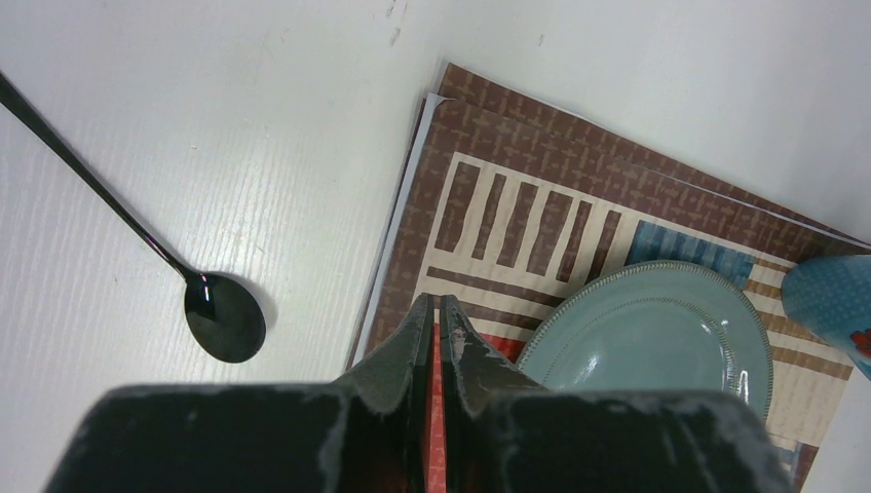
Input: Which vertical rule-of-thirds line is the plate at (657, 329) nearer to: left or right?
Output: right
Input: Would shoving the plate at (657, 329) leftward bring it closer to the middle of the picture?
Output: yes
